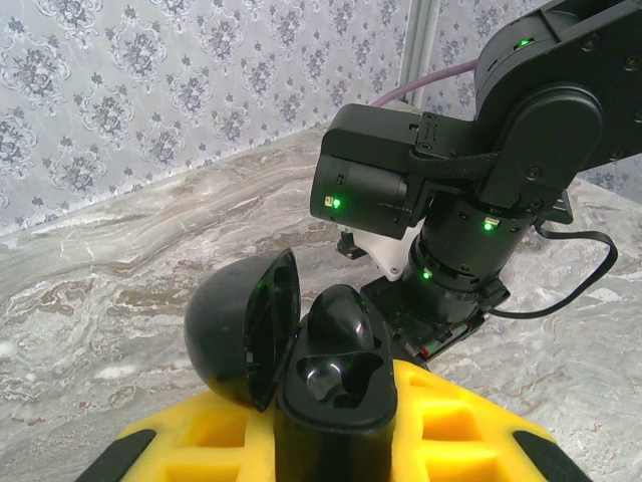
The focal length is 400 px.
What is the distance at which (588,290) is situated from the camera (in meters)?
0.435

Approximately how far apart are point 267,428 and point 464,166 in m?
0.161

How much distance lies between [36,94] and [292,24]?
36.9 cm

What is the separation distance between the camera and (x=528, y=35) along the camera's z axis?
0.175 metres

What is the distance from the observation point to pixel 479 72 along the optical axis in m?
0.199

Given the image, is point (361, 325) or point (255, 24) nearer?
point (361, 325)

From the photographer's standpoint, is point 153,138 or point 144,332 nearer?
point 144,332

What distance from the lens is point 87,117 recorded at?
1.603ft

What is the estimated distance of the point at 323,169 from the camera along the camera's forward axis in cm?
22.2

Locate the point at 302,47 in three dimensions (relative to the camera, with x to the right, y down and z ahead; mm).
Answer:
(-39, -320, 647)

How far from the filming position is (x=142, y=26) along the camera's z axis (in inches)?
18.86

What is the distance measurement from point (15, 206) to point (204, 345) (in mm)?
561

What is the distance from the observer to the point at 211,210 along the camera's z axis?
52.2 cm

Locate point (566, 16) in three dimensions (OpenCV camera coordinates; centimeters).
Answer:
(10.6, -9.9, 17.2)

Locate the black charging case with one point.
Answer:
[336, 402]

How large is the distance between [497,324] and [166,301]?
13.34 inches

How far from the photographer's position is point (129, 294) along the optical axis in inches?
16.14

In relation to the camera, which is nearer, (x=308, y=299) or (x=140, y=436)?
(x=140, y=436)
